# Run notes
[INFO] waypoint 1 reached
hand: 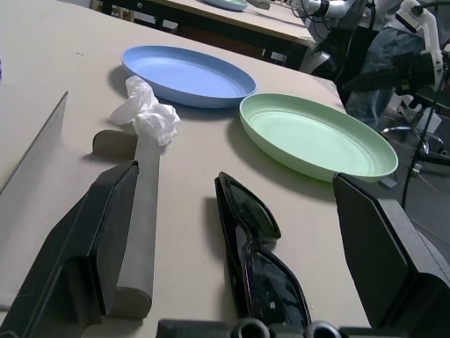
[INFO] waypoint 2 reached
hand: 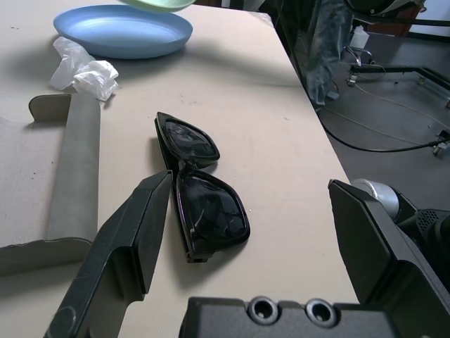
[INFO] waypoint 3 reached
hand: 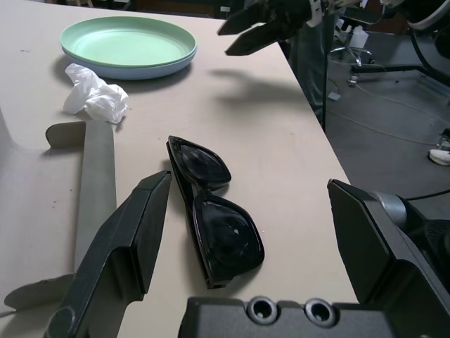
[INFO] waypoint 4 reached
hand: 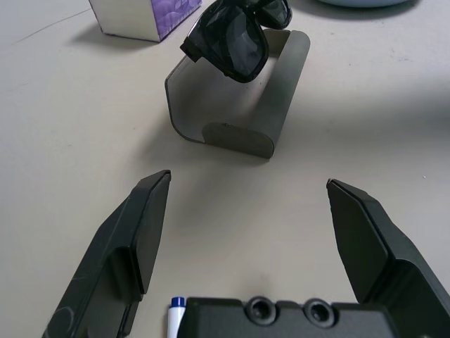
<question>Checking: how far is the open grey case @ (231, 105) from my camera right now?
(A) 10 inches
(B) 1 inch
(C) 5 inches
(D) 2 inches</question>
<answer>(A)</answer>
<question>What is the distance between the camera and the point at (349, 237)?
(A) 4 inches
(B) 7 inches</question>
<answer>(A)</answer>
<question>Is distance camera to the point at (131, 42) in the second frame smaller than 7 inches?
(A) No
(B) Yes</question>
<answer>(A)</answer>
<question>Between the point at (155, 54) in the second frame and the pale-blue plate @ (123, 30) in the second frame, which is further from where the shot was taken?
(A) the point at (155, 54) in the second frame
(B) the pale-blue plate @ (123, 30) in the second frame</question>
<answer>(B)</answer>
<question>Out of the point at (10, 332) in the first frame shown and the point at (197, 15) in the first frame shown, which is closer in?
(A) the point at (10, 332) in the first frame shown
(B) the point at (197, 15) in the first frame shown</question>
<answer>(A)</answer>
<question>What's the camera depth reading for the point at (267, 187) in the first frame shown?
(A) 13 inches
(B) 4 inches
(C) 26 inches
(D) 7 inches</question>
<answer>(A)</answer>
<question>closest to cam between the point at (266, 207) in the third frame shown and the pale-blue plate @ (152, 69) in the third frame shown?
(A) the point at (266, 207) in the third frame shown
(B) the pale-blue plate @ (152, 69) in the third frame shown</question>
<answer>(A)</answer>
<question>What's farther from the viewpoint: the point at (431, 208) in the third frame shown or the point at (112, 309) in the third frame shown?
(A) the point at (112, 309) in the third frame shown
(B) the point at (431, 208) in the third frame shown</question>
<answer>(B)</answer>
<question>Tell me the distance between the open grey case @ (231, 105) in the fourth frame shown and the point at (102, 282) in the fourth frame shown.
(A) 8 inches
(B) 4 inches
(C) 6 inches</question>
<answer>(A)</answer>
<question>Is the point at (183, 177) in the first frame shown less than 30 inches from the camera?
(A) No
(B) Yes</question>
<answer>(B)</answer>
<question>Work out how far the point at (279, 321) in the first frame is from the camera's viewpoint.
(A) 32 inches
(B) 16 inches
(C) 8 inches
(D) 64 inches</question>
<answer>(C)</answer>
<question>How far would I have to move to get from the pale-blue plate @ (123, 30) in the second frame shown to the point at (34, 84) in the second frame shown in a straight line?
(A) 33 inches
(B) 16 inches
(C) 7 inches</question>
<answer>(C)</answer>
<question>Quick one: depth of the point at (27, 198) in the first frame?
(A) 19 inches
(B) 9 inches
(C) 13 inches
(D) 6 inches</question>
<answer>(B)</answer>
